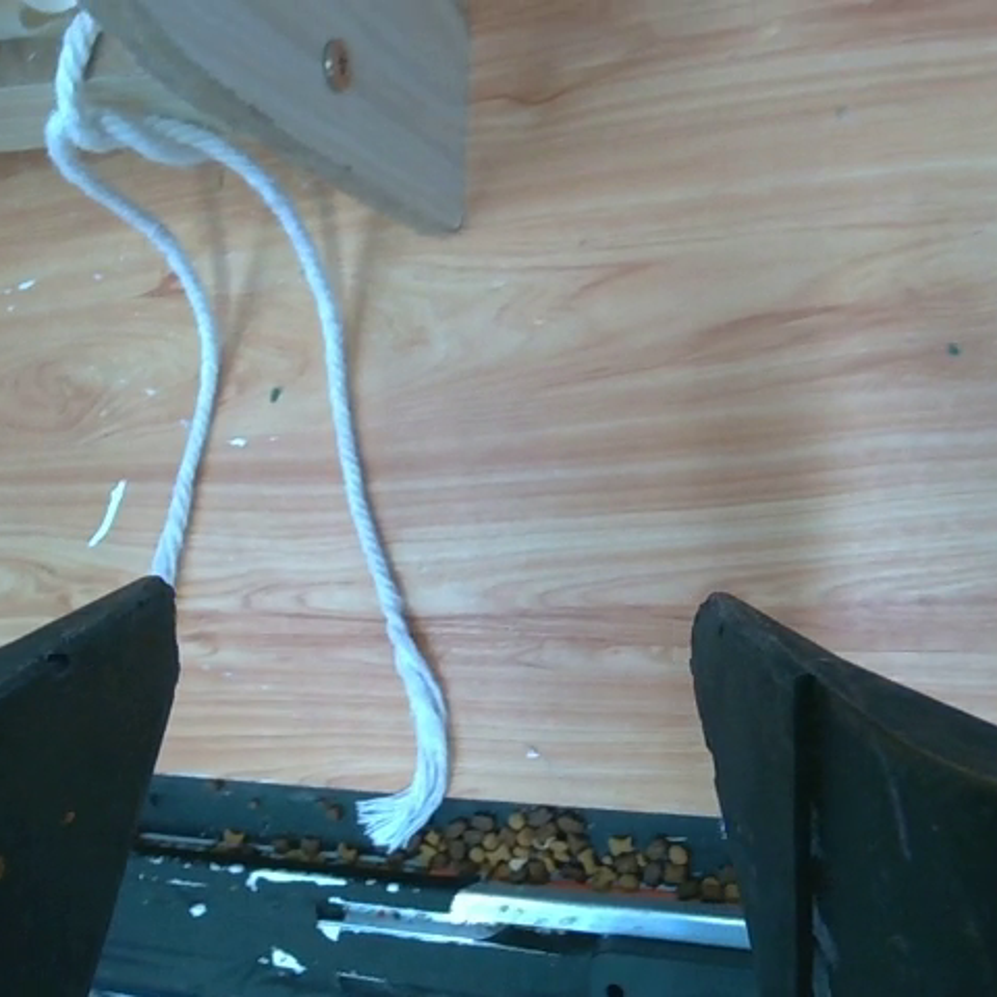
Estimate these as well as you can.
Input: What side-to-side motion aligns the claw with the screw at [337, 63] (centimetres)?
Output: From here, 2.7 centimetres to the left.
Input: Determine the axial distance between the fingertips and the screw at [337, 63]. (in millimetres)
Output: It's 145 millimetres.
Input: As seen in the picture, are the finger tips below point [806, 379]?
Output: Yes.
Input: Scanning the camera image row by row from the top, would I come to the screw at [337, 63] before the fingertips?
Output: Yes.
